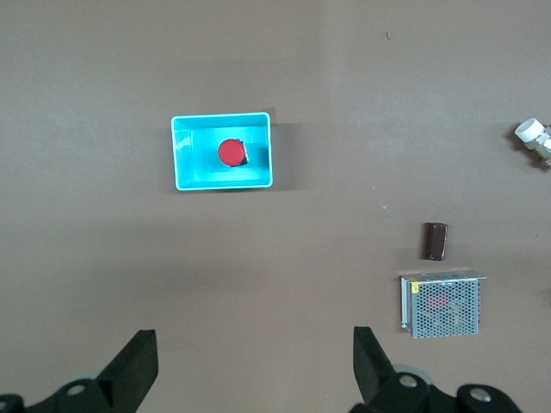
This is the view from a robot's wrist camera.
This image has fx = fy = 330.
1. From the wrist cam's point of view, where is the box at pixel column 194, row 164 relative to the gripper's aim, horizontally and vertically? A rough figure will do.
That's 13 cm to the left and 10 cm up.
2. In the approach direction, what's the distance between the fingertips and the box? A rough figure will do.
About 40 cm.
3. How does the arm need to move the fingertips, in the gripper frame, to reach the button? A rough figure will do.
I'd say 6 cm to the left, 12 cm up and 33 cm forward.
